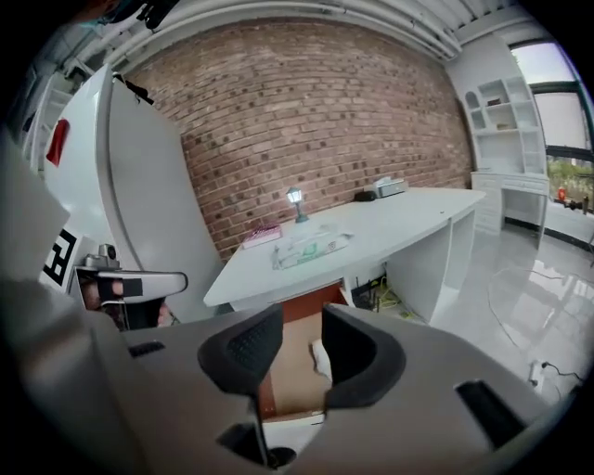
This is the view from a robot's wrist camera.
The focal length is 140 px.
What's the distance from my viewpoint to the point at (403, 235)?
30.8 cm
what is distance of the point at (301, 106) to the camera
67.9 cm
I want to know how far the point at (420, 218) is from the camera.
36.0 cm
What is the distance between the camera and the point at (352, 145)?
79.6 cm
From the point at (403, 235), how far is the point at (293, 301)?
34.3 cm
Guess how far the point at (293, 301) is from the lens.
38.2 cm
